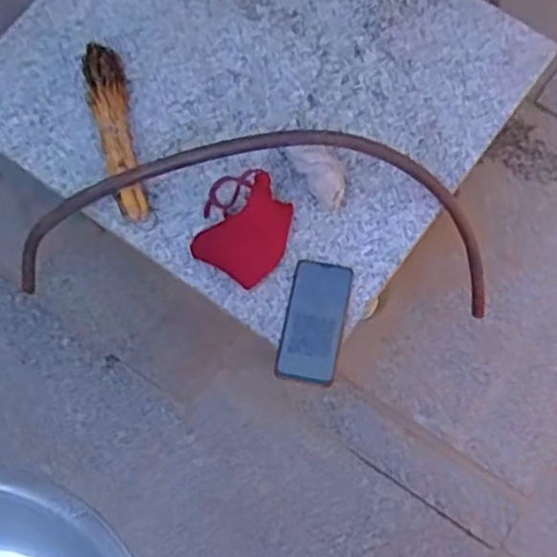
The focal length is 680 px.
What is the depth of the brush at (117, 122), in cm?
92.6
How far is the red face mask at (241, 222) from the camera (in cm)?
88.8
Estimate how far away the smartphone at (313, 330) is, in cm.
87.4
